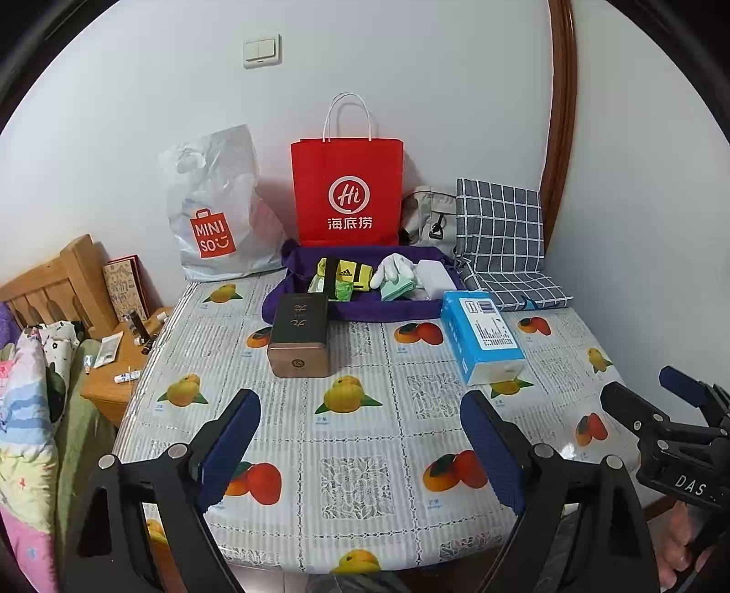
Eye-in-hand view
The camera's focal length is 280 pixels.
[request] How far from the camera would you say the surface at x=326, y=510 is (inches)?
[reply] about 9.9 inches
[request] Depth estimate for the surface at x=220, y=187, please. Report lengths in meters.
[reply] about 0.422 meters
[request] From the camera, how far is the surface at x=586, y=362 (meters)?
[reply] about 0.405 meters
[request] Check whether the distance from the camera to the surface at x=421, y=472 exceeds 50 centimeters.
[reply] no
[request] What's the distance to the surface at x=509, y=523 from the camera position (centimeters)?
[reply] about 22.5 centimeters
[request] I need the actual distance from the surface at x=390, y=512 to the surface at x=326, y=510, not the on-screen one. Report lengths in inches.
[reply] about 2.7 inches
